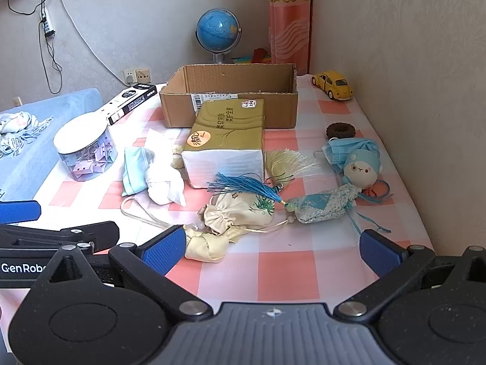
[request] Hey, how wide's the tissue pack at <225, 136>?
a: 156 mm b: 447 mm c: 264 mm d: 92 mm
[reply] d
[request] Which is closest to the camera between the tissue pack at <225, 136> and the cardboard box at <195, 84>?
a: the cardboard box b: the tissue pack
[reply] b
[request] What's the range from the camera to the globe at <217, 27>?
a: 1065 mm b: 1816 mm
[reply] a
